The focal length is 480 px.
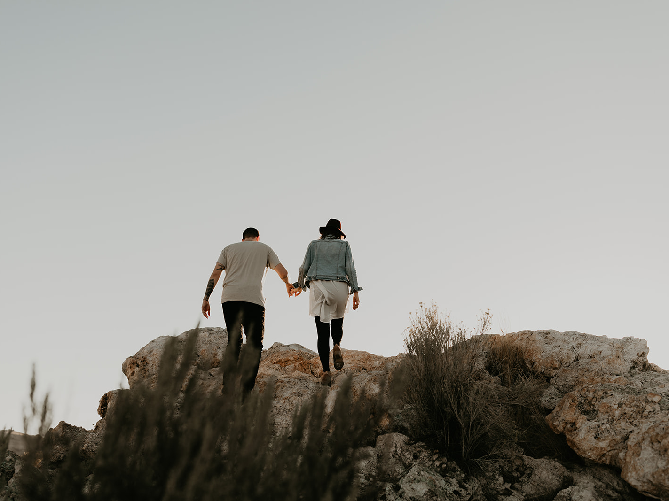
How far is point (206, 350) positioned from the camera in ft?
20.7

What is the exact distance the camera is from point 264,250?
17.3 feet

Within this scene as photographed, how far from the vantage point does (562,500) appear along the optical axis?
3508mm

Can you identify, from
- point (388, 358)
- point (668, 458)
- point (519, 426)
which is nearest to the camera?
point (668, 458)

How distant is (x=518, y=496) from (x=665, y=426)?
1153 millimetres

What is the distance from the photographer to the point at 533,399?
4.67 metres

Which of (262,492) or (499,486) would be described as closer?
(262,492)

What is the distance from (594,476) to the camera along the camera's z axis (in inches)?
146

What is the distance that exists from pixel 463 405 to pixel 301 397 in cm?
184

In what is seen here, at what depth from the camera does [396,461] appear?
3.89 meters

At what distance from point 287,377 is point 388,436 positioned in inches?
87.9

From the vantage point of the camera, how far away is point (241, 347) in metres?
3.21

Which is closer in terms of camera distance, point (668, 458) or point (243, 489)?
point (243, 489)

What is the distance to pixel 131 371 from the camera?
6.40 metres

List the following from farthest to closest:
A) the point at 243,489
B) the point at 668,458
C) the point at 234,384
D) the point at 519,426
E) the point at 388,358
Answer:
the point at 388,358 → the point at 519,426 → the point at 668,458 → the point at 234,384 → the point at 243,489

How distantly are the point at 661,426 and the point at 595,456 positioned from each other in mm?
547

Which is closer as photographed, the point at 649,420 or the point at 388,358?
the point at 649,420

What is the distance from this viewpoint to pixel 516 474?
388 cm

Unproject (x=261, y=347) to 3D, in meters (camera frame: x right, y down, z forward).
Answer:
(-0.77, 1.03, 5.00)

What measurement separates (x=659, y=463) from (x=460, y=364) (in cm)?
164

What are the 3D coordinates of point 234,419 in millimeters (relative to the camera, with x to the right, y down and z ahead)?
(-496, 840, 2348)

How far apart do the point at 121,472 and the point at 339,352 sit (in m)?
3.78

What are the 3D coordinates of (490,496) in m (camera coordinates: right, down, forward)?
(1.19, 1.89, 3.66)
